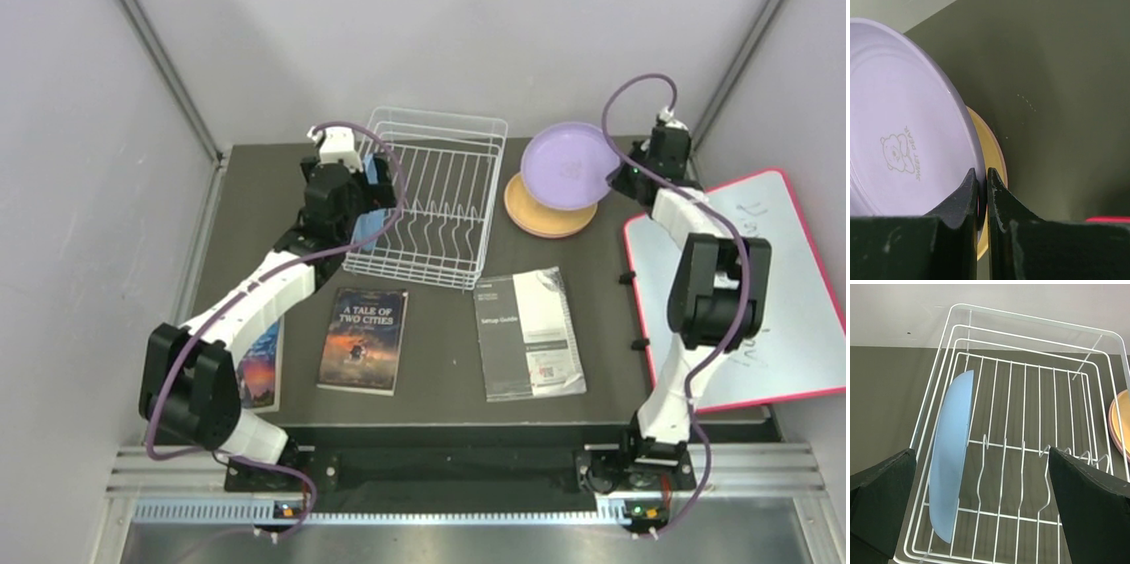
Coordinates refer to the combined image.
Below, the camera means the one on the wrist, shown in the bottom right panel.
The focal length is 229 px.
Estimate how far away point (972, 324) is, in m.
0.444
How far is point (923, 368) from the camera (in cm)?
46.1
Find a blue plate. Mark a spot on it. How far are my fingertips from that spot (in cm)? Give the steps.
Where the fingertips would meet: pixel (981, 453), depth ~ 14.9 cm
Blue plate: pixel (950, 464), depth ~ 19.5 cm
Ahead = object depth - fingertip depth = 19.5 - 14.9 = 4.6 cm
Right of the fingertips ~ -2.6 cm
Down from the fingertips ~ 1.6 cm
Distance = sqrt(ahead**2 + right**2 + down**2) = sqrt(4.6**2 + (-2.6)**2 + 1.6**2) = 5.5 cm
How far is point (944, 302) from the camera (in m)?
0.403
